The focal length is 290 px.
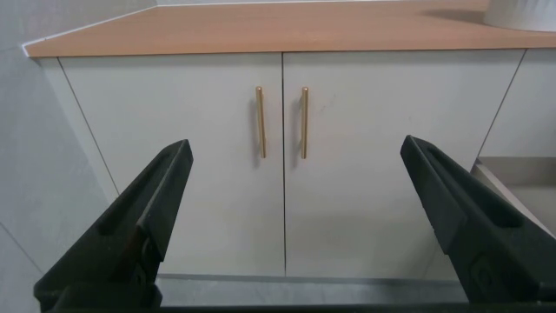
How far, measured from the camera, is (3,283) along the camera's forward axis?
0.440m

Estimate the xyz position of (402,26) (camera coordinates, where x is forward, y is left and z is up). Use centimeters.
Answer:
(53.1, -23.2, 25.0)

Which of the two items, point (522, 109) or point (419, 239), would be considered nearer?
point (522, 109)

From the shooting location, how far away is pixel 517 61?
453mm

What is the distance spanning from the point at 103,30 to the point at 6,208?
1.190 ft

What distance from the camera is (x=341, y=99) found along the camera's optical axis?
1.641ft

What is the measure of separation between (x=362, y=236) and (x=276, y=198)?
25.0cm

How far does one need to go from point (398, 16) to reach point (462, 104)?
0.853ft

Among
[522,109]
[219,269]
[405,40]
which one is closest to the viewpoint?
[405,40]

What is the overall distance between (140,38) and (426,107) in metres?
0.520

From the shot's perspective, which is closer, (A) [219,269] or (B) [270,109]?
(B) [270,109]

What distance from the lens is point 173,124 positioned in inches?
21.27

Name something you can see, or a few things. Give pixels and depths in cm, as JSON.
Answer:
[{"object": "desk", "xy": [261, 30], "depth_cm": 52.0}, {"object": "cabinet doors", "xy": [373, 183], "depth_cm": 61.1}]

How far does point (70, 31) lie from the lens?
1.805 ft

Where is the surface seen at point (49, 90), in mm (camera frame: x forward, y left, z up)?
(503, 415, 123)

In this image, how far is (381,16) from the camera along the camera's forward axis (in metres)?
0.644

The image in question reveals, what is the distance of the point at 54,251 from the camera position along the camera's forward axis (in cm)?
52.7

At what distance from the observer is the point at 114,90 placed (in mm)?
504
